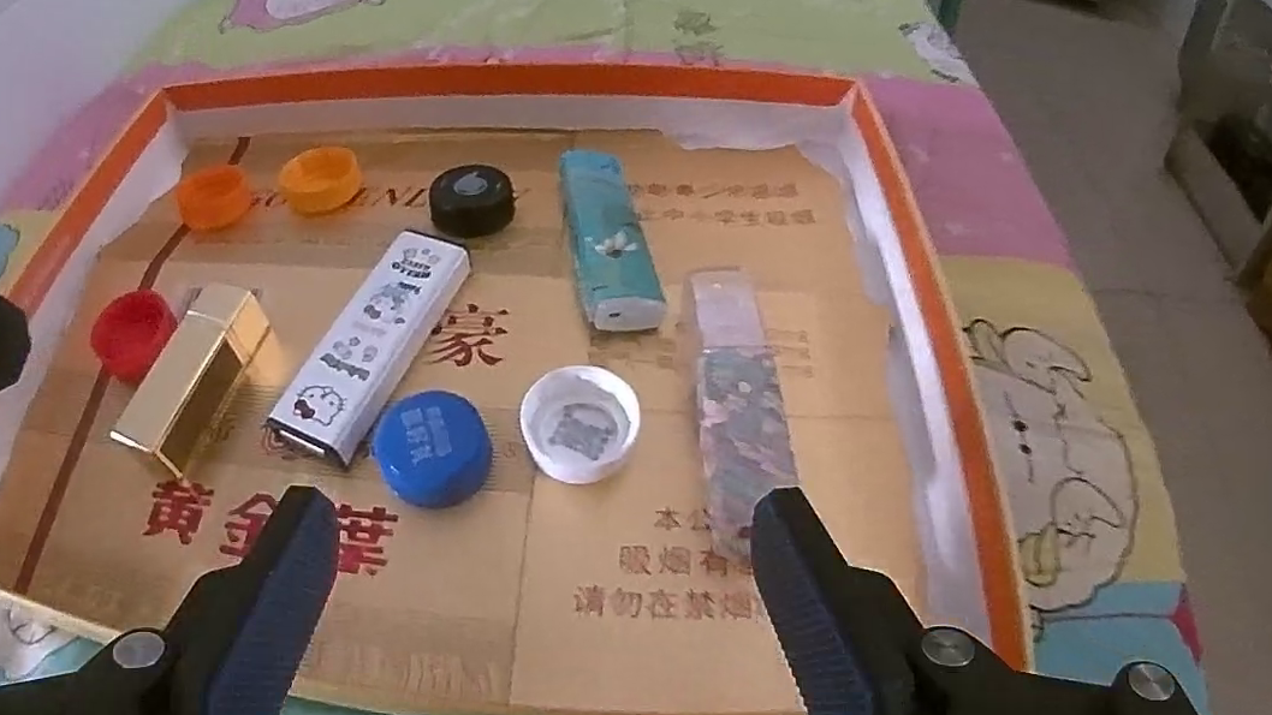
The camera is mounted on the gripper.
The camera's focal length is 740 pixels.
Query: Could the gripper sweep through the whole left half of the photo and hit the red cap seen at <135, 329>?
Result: Yes
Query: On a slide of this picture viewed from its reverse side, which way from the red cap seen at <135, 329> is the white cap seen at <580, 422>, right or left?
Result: Left
